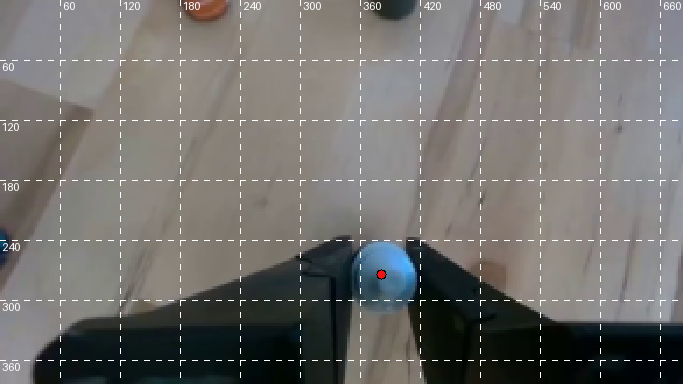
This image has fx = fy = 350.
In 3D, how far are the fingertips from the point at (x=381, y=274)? Approx. 24 mm
